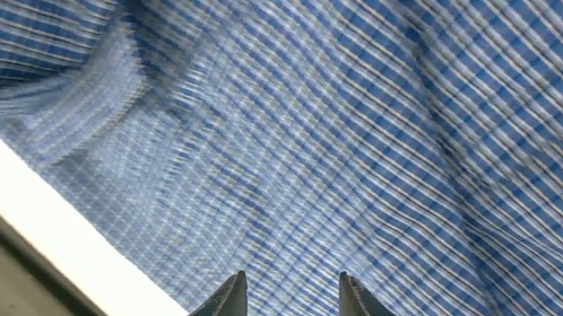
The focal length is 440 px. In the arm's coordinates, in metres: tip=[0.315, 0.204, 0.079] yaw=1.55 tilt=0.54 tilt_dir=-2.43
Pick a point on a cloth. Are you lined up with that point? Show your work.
Cloth: at (426, 124)
Where the gripper would land: (343, 213)
Offset right in the picture ≈ 0.031 m
Offset up in the picture ≈ 0.042 m
Picture right, in the arm's axes = (cos(yaw), sin(yaw)) = (cos(1.55), sin(1.55)) = (0.021, 1.000)
Picture up, in the arm's axes = (-sin(yaw), cos(yaw)) = (-1.000, 0.021)
Move = offset right · picture right + offset up · picture up = 0.031 · (0.021, 1.000) + 0.042 · (-1.000, 0.021) = (-0.041, 0.032) m
Goal = tip + move = (0.315, 0.204) + (-0.041, 0.032) = (0.274, 0.236) m
Length of the move = √((-0.041)² + 0.032²) = 0.052 m
Lined up (within 0.02 m)? 0.052 ≥ 0.02, so no
